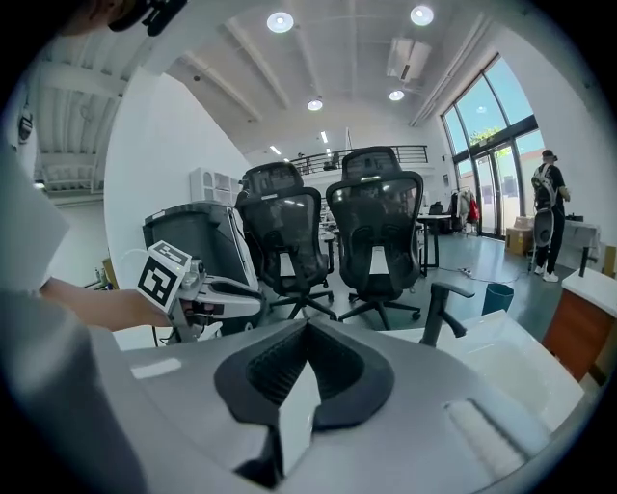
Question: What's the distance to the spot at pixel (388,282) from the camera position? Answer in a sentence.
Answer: In camera coordinates, the spot at pixel (388,282) has a depth of 28.9 inches.

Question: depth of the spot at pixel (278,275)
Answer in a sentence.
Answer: Seen from the camera, the spot at pixel (278,275) lies at a depth of 37.2 inches.

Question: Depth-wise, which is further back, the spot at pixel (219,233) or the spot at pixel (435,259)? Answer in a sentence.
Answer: Of the spot at pixel (219,233) and the spot at pixel (435,259), the more remote from the camera is the spot at pixel (435,259).

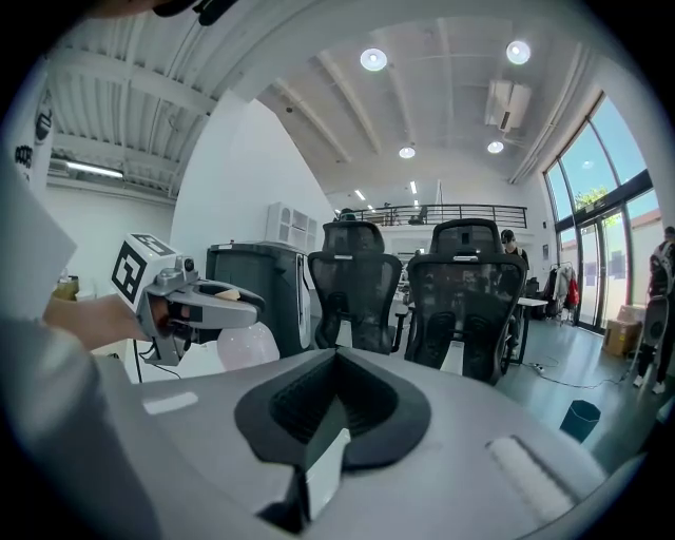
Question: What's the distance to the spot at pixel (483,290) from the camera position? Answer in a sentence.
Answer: In camera coordinates, the spot at pixel (483,290) has a depth of 20.1 inches.

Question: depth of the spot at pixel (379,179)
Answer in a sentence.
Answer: Seen from the camera, the spot at pixel (379,179) lies at a depth of 204.9 inches.

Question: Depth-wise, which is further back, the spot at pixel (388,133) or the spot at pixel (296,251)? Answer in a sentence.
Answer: Of the spot at pixel (388,133) and the spot at pixel (296,251), the more remote from the camera is the spot at pixel (388,133).

